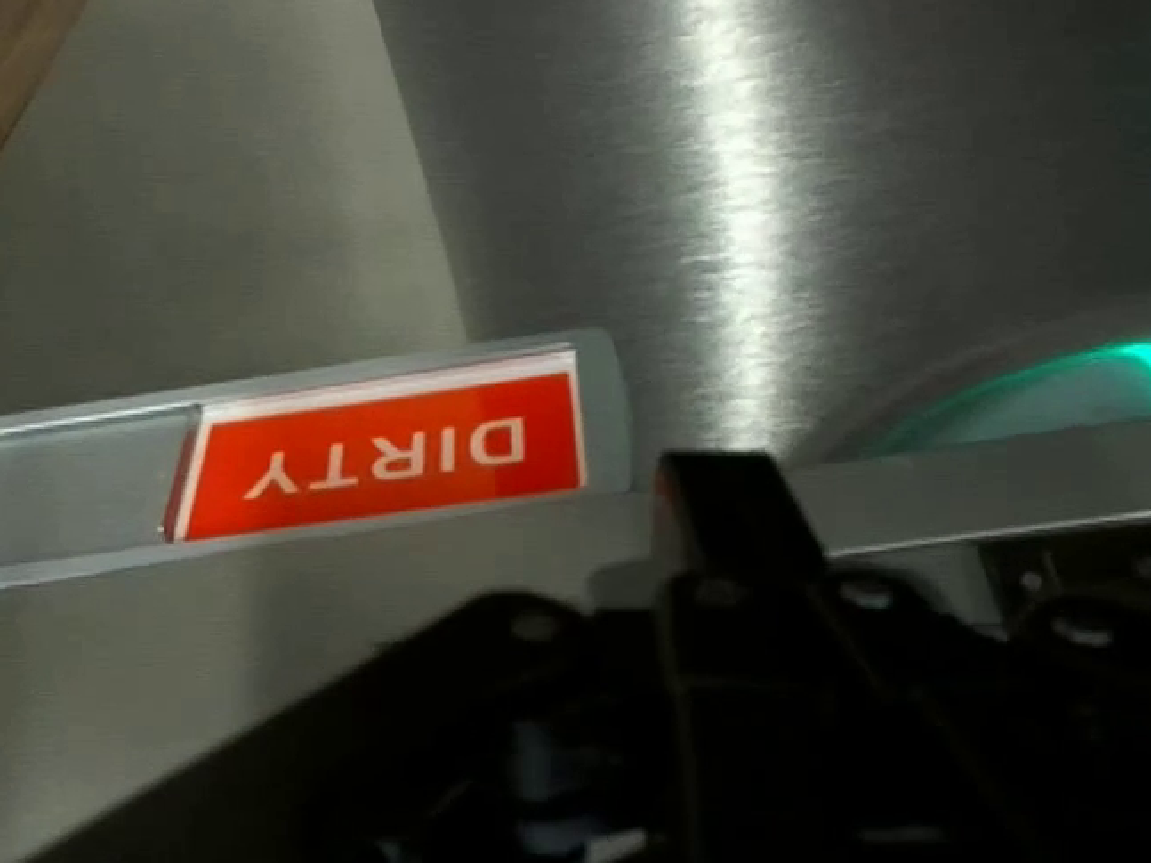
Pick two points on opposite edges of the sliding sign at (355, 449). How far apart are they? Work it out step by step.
Actual span ≈ 7.9 cm
Edges: (182, 474), (582, 418)
Span in pixels = √((582 − 182)² + (474 − 418)²) = 404 px
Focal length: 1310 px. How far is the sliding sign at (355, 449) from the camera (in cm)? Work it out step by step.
Distance = focal length × actual span / span in pixels = 1310 × 7.9 / 404 = 25.6 cm
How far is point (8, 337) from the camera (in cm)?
32.0
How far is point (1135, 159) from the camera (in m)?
0.30
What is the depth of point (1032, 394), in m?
0.24
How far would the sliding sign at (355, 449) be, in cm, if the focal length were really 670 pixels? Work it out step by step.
Distance = focal length × actual span / span in pixels = 670 × 7.9 / 404 = 13.1 cm
